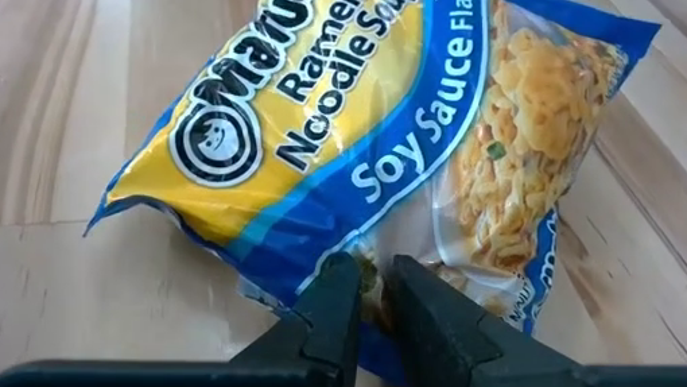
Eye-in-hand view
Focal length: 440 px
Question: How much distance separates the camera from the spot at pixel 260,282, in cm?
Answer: 9.9 cm

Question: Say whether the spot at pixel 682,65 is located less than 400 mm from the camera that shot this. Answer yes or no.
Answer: yes

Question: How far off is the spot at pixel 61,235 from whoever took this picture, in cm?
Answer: 10.8 cm

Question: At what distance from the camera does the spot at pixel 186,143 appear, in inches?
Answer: 3.9 in

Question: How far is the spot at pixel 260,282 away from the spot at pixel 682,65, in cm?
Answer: 26.1 cm

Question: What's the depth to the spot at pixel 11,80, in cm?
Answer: 13.1 cm

